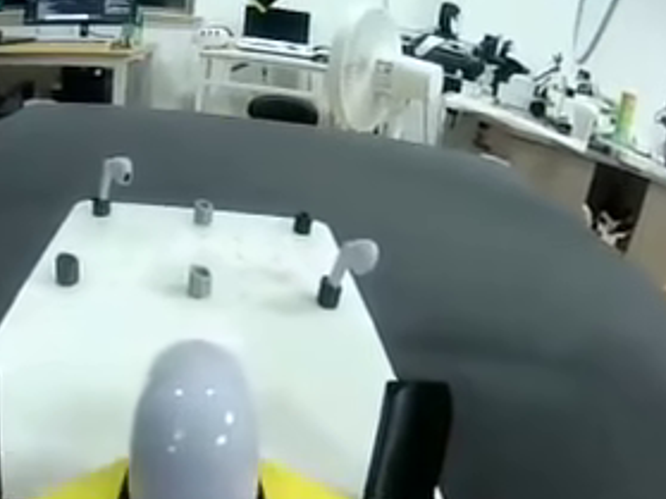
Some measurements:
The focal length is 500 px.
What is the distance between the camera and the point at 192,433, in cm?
roughly 7.8 cm
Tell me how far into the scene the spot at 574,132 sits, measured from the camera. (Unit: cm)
roughly 156.7 cm
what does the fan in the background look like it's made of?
white plastic, it seems
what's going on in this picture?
a gripper's view of a white board with small dark and grey holders, two of them holding earbuds, on a dark grey table in a cluttered lab or workshop.
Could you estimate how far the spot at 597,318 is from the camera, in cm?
roughly 31.0 cm
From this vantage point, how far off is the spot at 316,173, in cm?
roughly 45.4 cm
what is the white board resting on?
the white board is on a dark grey table.
